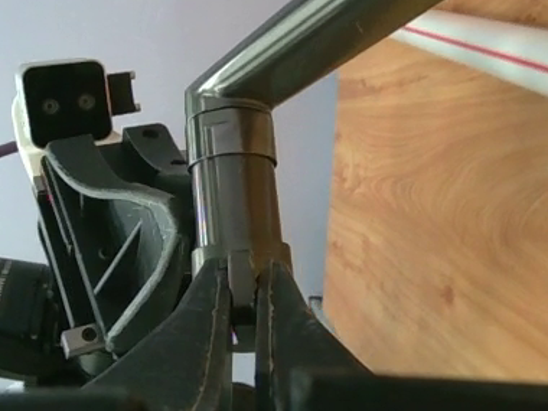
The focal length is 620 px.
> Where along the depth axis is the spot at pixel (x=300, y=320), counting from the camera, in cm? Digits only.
9.8
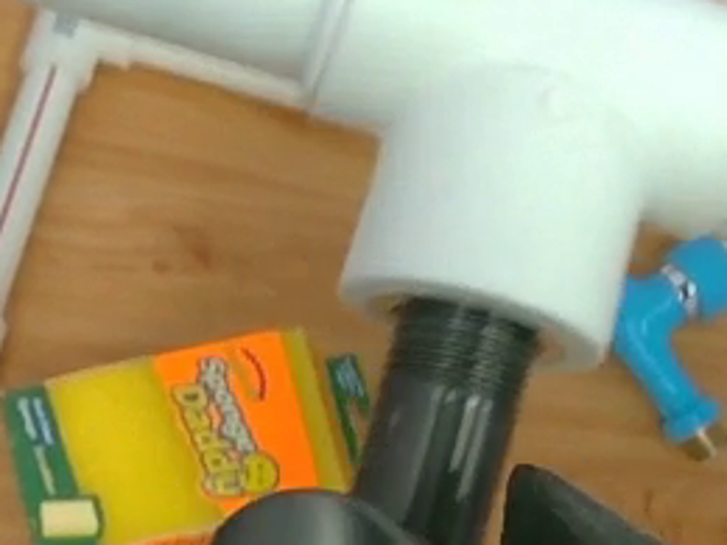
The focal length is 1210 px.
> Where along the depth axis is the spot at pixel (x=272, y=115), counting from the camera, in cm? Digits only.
59.5
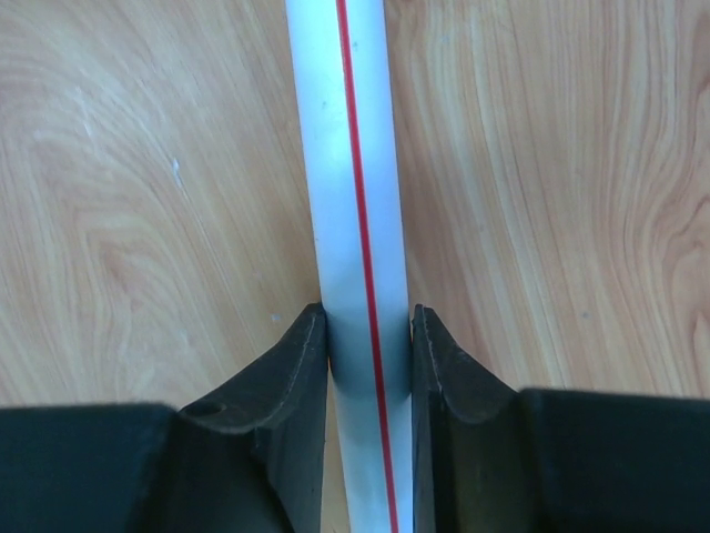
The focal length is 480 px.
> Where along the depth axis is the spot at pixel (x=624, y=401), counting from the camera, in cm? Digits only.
3.4
